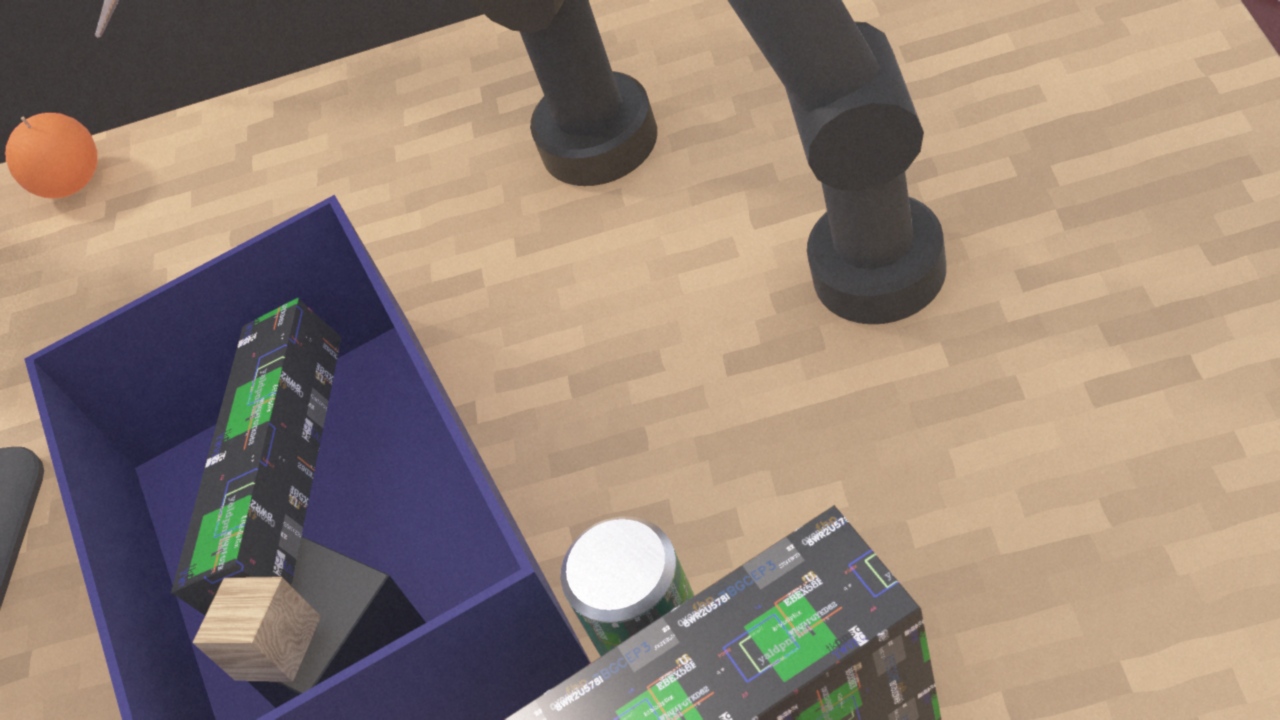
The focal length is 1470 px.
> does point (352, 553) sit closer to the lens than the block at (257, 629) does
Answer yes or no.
No
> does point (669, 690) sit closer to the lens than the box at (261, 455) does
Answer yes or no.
Yes
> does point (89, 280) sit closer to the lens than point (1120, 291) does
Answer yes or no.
No
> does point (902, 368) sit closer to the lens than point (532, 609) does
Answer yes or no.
No
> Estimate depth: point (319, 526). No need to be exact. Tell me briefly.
Looks like 87 cm.
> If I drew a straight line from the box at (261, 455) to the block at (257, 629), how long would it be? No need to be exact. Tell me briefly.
~11 cm
